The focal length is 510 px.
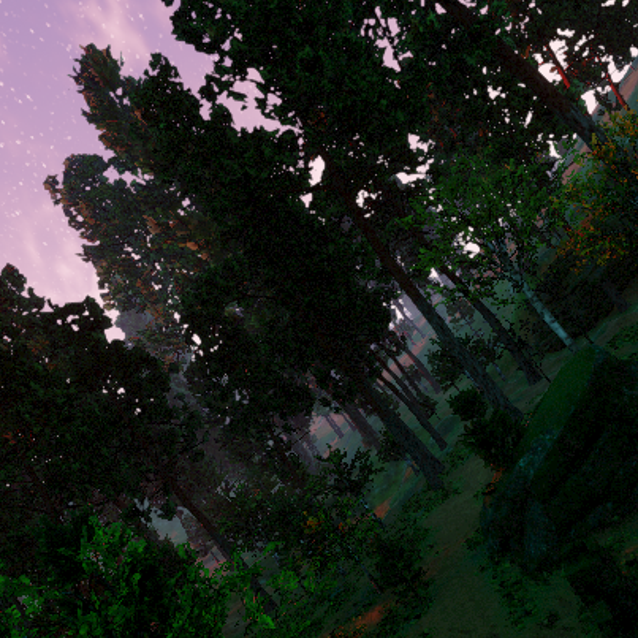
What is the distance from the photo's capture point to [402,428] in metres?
36.4

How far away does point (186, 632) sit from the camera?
34.7ft

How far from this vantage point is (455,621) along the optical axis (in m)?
17.2

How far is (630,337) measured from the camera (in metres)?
30.7

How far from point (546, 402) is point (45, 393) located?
3511 cm

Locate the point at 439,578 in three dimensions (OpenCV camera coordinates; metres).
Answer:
(5.58, 12.11, 21.57)

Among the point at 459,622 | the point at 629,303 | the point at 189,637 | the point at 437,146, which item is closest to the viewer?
the point at 189,637

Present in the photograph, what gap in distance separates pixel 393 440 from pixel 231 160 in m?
26.5

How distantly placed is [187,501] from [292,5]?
34503 millimetres

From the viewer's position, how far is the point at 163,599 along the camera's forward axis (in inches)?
698

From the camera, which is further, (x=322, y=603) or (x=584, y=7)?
(x=584, y=7)

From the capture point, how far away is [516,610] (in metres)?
15.5

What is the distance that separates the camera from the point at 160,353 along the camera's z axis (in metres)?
76.9

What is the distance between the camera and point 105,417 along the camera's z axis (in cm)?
4215

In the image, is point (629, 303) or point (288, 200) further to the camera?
point (629, 303)

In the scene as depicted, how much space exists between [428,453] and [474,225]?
16435 mm

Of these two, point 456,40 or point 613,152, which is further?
point 456,40

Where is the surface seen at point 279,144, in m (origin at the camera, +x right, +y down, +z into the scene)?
(-2.47, -11.92, 38.80)

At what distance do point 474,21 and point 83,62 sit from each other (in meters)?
61.3

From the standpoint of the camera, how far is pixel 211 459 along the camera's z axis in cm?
7182

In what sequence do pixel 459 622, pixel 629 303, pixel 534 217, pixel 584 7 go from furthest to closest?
1. pixel 584 7
2. pixel 629 303
3. pixel 534 217
4. pixel 459 622

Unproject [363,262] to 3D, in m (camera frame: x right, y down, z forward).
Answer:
(3.49, -3.94, 38.40)

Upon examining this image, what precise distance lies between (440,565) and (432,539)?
2860mm
